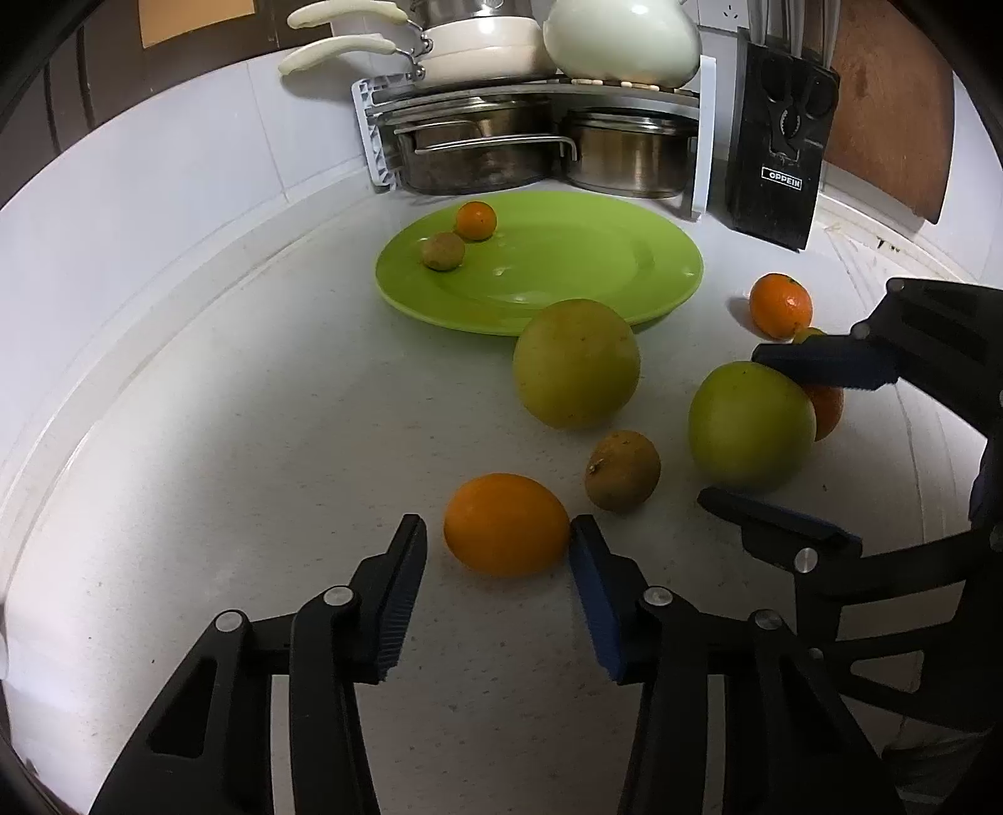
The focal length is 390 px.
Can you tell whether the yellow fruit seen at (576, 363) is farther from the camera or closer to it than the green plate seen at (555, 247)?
closer
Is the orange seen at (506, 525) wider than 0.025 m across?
yes
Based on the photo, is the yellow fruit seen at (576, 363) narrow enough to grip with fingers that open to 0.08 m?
yes
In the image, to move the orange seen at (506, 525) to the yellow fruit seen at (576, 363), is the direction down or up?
up
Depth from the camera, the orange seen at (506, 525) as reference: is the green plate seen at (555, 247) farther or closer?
farther
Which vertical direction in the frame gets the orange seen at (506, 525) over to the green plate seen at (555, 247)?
up
